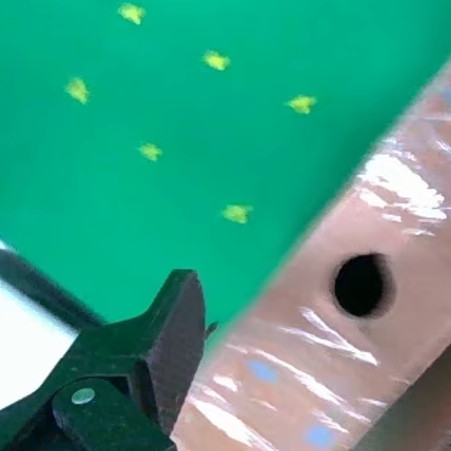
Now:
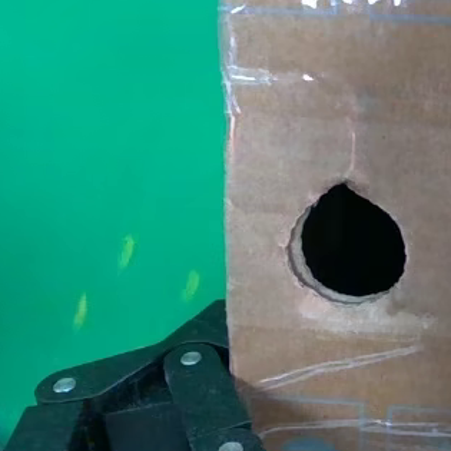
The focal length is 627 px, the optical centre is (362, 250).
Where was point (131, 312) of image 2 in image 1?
[171, 74]
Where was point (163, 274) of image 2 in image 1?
[216, 28]
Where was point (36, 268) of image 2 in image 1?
[51, 1]
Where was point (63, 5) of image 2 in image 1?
out of view
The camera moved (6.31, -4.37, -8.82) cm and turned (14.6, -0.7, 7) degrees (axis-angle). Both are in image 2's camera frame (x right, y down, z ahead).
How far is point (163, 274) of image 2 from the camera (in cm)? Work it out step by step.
Match in image 1: (216, 28)
Lens distortion: small
Corrected for the turn = (216, 28) rotated by (-14.6, 0.7, -7) degrees = (216, 214)
Parallax in y = 214 - 274 = -60 px
Pixels from centre = 214 - 250 = -36 px
Depth = (focal length * move down - pixels from centre * move ahead) / parallax = (627 * (-4.37) - (-36) * (-8.82)) / (-60) = (-2739.99 - 317.52) / (-60) = -3057.51 / (-60) = 51.0 cm
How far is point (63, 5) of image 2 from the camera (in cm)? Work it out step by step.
Match in image 1: out of view, so can't triangulate
Depth: about 50.4 cm
